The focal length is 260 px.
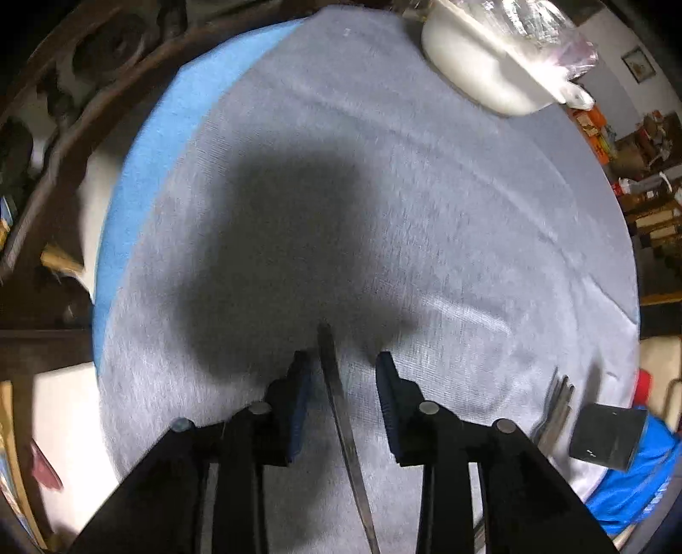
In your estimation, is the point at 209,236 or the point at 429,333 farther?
the point at 429,333

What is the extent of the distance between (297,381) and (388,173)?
12.3cm

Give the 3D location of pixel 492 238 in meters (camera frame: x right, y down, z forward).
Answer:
(0.104, -0.037, 0.157)

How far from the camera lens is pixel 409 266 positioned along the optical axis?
137mm

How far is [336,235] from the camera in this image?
130 millimetres

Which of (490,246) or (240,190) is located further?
(490,246)

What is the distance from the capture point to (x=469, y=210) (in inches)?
6.08

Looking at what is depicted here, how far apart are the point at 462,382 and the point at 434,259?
0.074m

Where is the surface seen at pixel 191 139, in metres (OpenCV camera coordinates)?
(-0.087, -0.088, 0.115)

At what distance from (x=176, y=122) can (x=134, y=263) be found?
0.091 meters

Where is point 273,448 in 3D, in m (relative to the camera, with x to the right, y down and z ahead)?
(-0.021, 0.049, 0.071)

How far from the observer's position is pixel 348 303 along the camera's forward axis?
127 mm

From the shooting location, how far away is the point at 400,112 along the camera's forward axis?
154 millimetres

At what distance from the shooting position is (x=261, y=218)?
121mm

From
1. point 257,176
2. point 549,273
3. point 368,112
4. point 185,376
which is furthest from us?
point 549,273

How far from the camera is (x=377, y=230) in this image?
0.444 feet

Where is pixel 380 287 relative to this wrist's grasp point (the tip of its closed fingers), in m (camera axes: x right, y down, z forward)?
(0.020, -0.037, 0.001)

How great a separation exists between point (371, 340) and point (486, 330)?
0.078 m

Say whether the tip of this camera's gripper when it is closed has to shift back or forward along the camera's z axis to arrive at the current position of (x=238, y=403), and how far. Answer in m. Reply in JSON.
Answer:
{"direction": "back", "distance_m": 0.023}

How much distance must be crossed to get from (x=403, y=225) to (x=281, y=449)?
12.3 centimetres

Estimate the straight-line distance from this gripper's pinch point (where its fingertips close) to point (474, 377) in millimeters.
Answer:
83

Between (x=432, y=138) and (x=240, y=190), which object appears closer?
(x=240, y=190)

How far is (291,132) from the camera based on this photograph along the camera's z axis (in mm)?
131

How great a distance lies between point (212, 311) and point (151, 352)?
40 mm

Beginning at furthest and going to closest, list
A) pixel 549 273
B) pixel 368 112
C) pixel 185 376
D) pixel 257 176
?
pixel 549 273
pixel 368 112
pixel 257 176
pixel 185 376

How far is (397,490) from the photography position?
119 mm

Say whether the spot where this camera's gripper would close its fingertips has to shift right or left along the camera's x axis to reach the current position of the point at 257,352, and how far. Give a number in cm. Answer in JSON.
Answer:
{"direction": "left", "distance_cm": 3.8}
